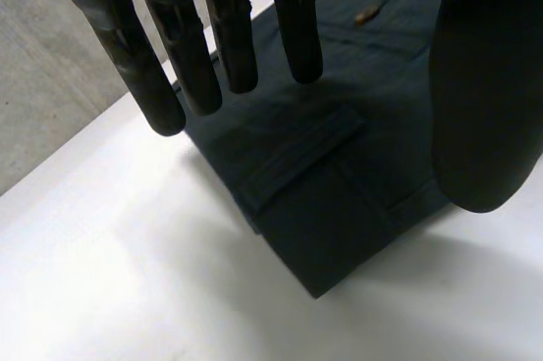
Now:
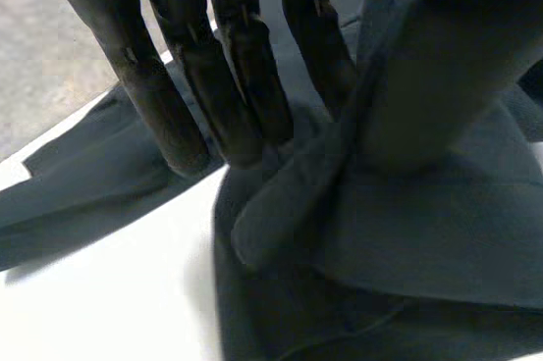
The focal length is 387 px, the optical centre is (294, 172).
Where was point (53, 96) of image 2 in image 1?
[4, 161]
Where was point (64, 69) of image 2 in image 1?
[12, 133]
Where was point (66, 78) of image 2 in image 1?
[16, 142]
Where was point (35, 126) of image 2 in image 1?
out of view
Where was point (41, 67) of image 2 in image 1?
out of view
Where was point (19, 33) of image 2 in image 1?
out of view
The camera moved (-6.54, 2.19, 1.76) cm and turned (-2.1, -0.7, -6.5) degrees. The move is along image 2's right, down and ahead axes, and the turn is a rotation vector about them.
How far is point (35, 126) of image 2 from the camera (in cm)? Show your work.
In image 1: out of view, so can't triangulate
Depth by eye ≈ 50.7 cm
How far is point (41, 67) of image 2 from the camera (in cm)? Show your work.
In image 1: out of view, so can't triangulate
Depth by eye ≈ 49.7 cm
